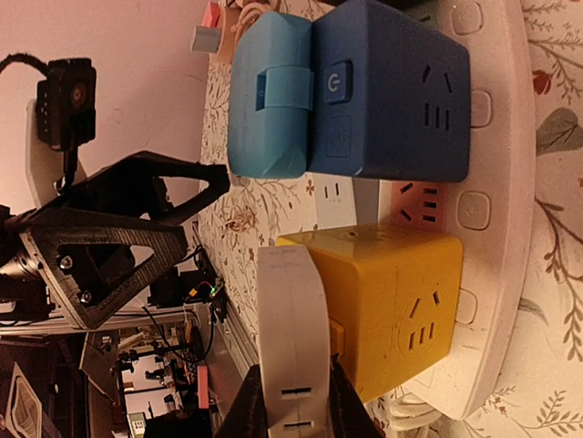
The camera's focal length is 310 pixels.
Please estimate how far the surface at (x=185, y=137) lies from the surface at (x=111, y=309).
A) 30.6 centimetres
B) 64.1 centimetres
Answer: B
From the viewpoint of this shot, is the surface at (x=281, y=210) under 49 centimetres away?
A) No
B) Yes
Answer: B
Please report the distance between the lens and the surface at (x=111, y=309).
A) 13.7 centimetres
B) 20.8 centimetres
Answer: A
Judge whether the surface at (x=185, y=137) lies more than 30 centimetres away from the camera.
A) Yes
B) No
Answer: A
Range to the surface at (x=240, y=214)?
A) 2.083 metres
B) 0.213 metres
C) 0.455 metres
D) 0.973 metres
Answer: C
